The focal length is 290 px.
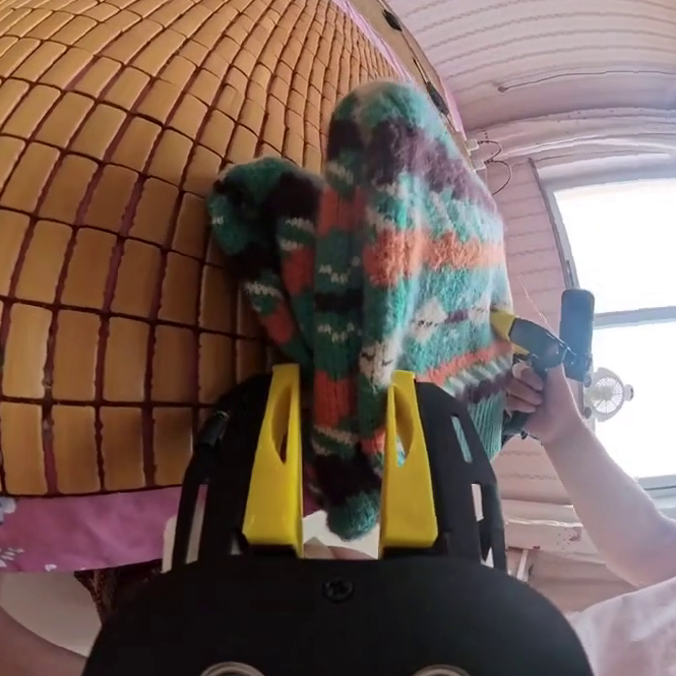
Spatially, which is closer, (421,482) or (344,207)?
(421,482)

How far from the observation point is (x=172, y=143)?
12.8 centimetres

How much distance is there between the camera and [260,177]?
126mm

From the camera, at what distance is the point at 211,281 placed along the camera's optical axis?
144 millimetres

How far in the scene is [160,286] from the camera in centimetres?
12.1

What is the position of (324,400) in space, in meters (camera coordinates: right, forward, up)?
(-0.005, 0.107, -0.023)

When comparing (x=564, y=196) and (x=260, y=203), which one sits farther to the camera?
(x=564, y=196)

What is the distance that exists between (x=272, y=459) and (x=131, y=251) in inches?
4.48

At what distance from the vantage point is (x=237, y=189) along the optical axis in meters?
0.13

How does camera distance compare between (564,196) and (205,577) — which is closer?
(205,577)

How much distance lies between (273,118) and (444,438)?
258 mm

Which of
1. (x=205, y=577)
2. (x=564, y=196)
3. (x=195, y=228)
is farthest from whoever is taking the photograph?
(x=564, y=196)

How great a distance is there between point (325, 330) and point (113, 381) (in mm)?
92

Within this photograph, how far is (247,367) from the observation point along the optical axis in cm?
15.5

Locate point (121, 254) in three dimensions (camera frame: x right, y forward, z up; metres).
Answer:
(-0.098, 0.107, 0.040)

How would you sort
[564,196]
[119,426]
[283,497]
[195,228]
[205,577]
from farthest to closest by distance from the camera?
[564,196] → [195,228] → [119,426] → [283,497] → [205,577]

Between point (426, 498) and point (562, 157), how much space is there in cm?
208.0

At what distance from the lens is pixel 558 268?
1.26 metres

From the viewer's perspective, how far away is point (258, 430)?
0.277 ft

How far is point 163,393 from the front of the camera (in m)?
0.12

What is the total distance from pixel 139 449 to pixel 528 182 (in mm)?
2034

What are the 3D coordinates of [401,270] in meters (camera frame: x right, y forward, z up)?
(0.022, 0.099, 0.024)

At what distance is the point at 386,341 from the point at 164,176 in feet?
0.47
